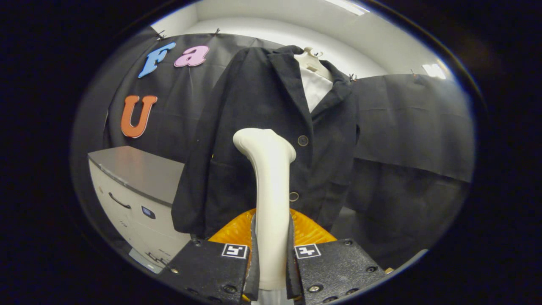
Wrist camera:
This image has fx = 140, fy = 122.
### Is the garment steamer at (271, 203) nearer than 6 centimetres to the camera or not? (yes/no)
No

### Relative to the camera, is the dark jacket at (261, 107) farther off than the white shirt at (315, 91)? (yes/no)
No

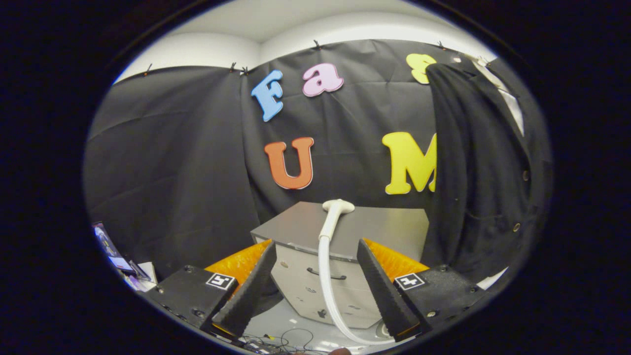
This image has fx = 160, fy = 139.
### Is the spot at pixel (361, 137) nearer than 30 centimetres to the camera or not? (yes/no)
No

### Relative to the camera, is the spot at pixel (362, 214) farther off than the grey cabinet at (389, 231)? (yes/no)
Yes

